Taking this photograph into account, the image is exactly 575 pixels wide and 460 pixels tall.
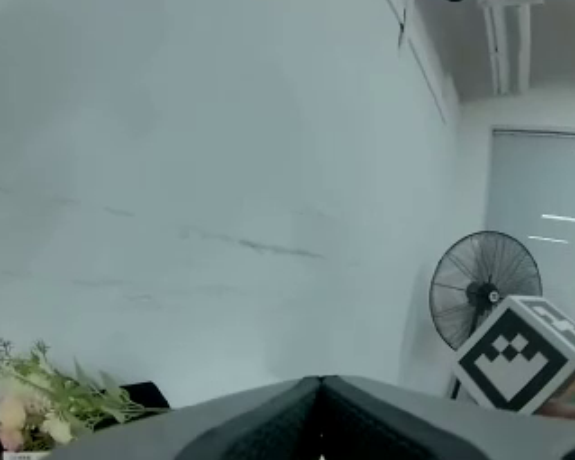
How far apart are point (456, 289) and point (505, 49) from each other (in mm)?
1855

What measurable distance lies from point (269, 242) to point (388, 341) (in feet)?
3.412

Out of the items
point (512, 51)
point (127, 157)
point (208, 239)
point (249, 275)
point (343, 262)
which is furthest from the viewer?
point (512, 51)

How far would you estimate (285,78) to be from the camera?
609mm

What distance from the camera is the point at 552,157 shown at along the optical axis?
1.569 metres

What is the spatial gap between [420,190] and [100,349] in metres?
1.528

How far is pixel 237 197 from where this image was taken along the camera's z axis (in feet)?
1.797

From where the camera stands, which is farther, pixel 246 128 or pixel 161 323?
pixel 246 128

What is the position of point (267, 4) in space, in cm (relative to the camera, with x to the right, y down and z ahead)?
(-5.6, -52.3, 53.6)

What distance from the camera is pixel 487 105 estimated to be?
78.23 inches

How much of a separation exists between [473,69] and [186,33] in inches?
113.79

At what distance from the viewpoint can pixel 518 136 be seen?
5.843 ft

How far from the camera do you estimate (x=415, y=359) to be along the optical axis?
1881 mm

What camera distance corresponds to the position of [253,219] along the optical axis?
0.583m

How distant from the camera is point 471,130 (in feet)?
6.709

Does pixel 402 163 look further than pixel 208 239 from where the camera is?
Yes

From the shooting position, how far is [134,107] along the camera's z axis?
1.265 feet

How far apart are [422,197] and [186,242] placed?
138.4cm

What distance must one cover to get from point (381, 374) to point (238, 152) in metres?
1.338

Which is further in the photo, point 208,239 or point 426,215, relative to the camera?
point 426,215

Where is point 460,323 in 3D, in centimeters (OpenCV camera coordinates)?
(110.1, 59.9, 147.3)

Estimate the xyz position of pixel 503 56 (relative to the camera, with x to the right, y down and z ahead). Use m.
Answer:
(1.627, -1.382, 1.531)

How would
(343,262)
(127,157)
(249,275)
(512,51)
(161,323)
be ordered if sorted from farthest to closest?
(512,51) > (343,262) > (249,275) > (161,323) > (127,157)
